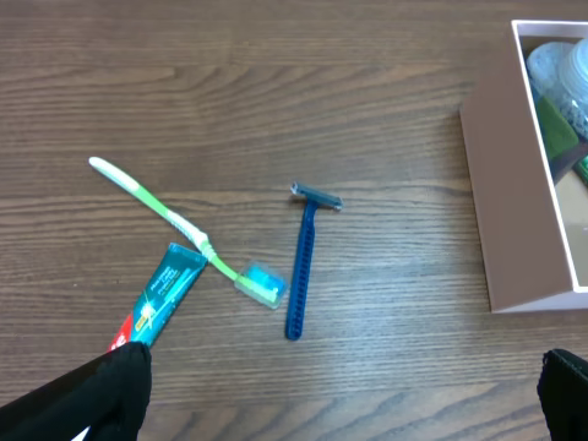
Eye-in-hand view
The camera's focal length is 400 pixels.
[request] Would a small pan to the right move the bottle at (584,74) closer to the edge of the picture?
[reply] no
[request] Should a hand pushing the bottle at (584,74) toward the gripper rest on its right side, camera's view?
[reply] yes
